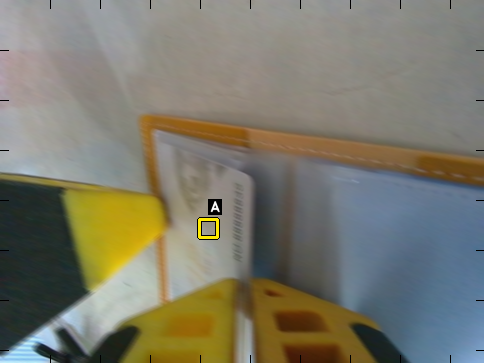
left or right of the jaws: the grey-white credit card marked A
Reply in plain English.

Should be left.

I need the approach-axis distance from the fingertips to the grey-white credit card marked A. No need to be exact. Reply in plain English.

I'd say 2 cm.

